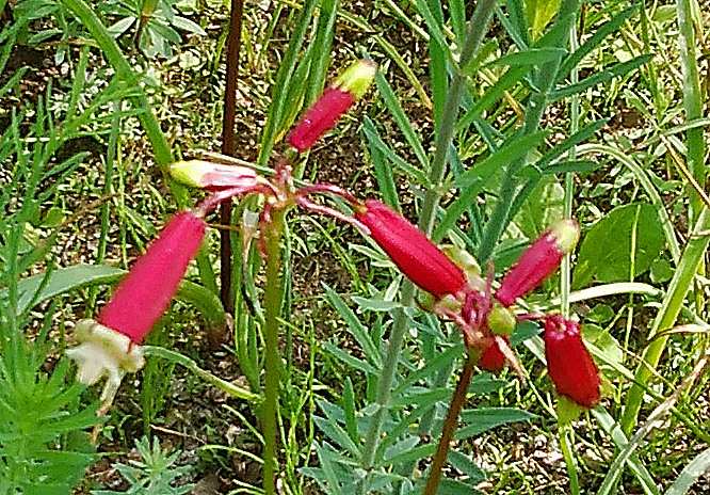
**Question:** Measure the narrow green leaf @ (x=401, y=120) to the thin plant stem @ (x=424, y=226), straight line. A rough figure will do. Don't use digits.
**Answer:** Twenty-two millimetres.

**Question:** Tell me the actual length of the red flower tube @ (x=135, y=305). A rough figure will do. Don't use digits.
**Answer:** Twenty-five millimetres.

